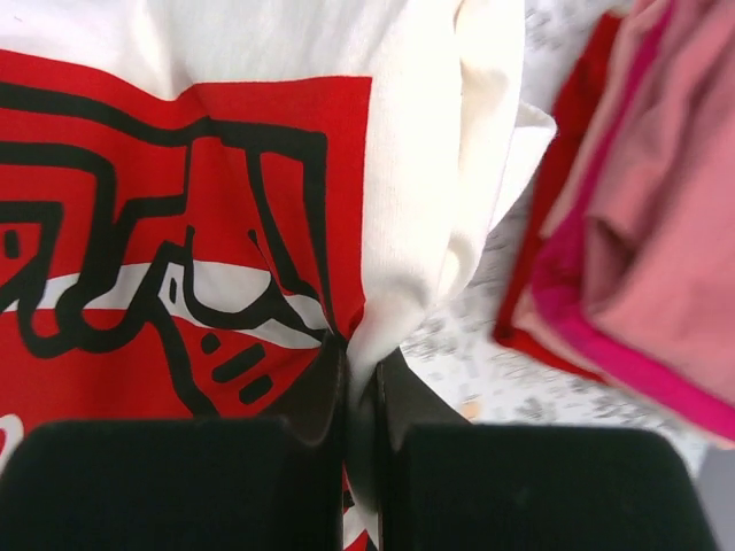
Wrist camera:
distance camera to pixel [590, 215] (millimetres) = 212
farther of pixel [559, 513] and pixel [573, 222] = pixel [573, 222]
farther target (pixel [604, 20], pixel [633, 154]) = pixel [604, 20]
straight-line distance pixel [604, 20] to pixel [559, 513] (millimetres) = 339
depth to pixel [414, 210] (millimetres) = 110
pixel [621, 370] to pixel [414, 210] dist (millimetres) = 188
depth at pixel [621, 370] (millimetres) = 236
